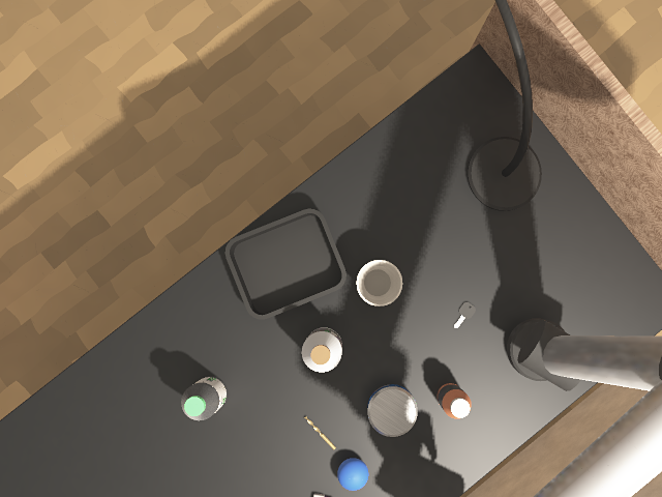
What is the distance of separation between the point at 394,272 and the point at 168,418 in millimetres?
467

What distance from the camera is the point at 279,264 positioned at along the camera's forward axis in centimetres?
129.0

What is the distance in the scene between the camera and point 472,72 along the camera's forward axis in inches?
51.17

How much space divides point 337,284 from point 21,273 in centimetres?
102.0

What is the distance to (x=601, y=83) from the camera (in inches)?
39.58

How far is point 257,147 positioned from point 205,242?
28.0cm

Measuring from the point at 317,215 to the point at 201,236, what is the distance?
72.9 cm

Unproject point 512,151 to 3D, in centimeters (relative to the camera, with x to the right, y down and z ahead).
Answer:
(31.8, -17.0, 127.4)

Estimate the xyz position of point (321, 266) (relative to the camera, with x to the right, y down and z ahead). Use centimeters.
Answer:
(-1.7, 3.2, 128.9)

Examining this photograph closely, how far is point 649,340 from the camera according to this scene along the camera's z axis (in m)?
0.793

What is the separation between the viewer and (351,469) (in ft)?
4.026

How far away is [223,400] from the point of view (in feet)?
4.103

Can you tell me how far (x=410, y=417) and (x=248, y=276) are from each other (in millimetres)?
368

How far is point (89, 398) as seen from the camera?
1.292 m

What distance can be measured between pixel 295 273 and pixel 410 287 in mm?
202

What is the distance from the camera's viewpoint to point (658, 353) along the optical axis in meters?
0.745

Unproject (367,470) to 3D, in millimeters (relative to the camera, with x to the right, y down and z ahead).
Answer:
(62, 375, 1243)

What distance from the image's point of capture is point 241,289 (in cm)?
124.3
